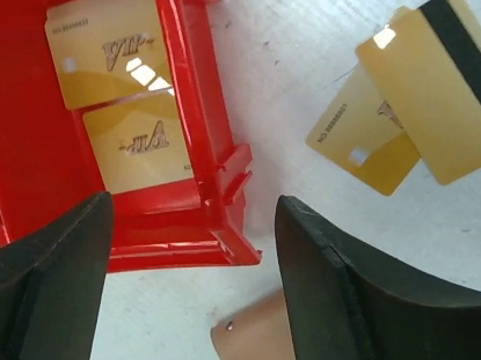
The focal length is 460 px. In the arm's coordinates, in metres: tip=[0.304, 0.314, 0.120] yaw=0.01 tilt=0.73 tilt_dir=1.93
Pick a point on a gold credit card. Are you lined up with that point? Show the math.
Gold credit card: pixel (434, 63)
Going straight down, the gripper lands at: (231, 167)
Offset right in the image ≈ 0.089 m
Offset up in the image ≈ 0.047 m
Image right, in the arm's axes = (cos(yaw), sin(yaw)) = (cos(0.01), sin(0.01)) = (1.000, 0.010)
Image up, in the arm's axes = (-sin(yaw), cos(yaw)) = (-0.010, 1.000)
Move = offset right × image right + offset up × image up = 0.089 × (1.000, 0.010) + 0.047 × (-0.010, 1.000) = (0.089, 0.048) m
Goal = tip + move = (0.304, 0.314) + (0.089, 0.048) = (0.393, 0.362) m
Length of the move = √(0.089² + 0.048²) = 0.101 m
Lined up (within 0.02 m)? 0.101 ≥ 0.02, so no
